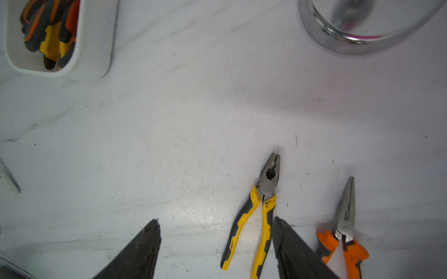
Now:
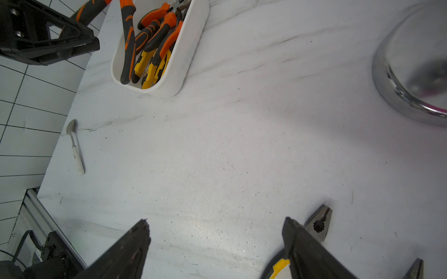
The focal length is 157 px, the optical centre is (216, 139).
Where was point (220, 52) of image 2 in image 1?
[146, 13]
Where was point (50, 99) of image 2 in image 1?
out of view
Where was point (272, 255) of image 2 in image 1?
[236, 213]
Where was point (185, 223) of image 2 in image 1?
[148, 210]
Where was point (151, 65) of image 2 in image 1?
[61, 43]
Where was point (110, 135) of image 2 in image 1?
[39, 140]
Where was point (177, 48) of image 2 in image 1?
[85, 12]
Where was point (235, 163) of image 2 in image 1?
[186, 135]
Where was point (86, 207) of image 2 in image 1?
[34, 228]
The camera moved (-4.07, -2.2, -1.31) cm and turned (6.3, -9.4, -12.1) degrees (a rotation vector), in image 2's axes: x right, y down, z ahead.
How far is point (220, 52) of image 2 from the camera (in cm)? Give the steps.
Match in image 1: (146, 13)
Lens distortion: small, but non-square pixels can throw off triangulation
Estimated depth ≈ 31.7 cm
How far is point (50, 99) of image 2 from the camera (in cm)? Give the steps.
Match in image 1: out of view, so can't triangulate
Estimated depth ≈ 50.0 cm
